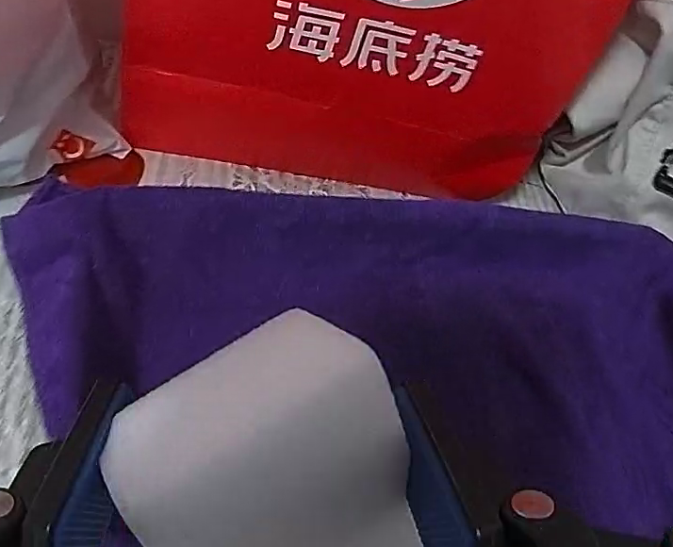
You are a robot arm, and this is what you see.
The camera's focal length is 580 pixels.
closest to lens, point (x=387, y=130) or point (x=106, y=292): Point (x=106, y=292)
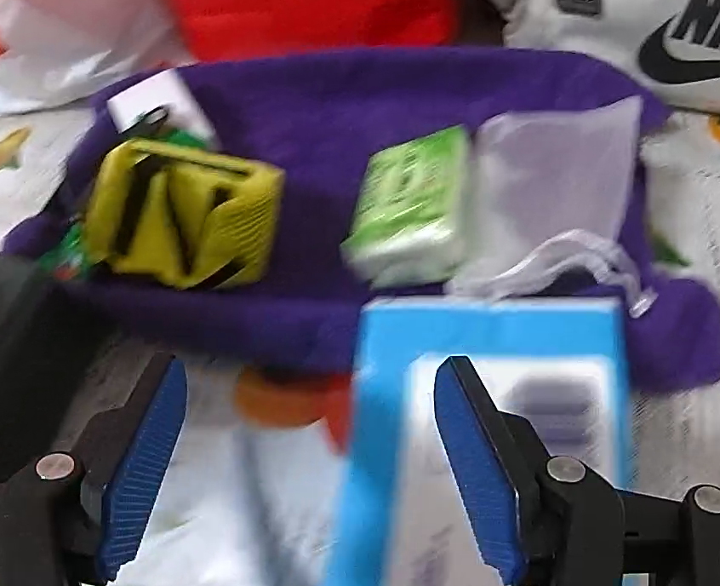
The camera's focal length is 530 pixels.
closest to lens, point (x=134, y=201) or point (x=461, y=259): Point (x=461, y=259)
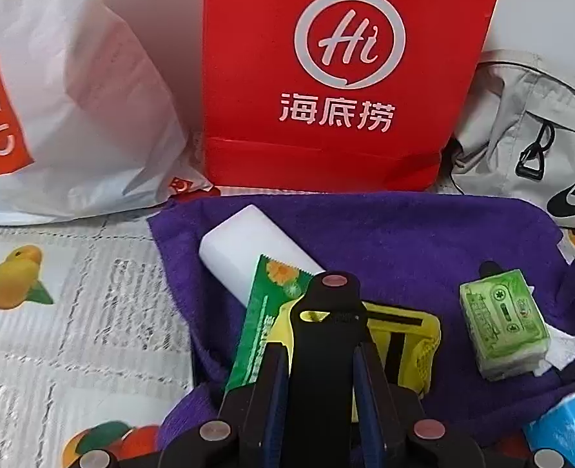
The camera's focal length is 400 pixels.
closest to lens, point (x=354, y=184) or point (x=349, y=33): Point (x=349, y=33)
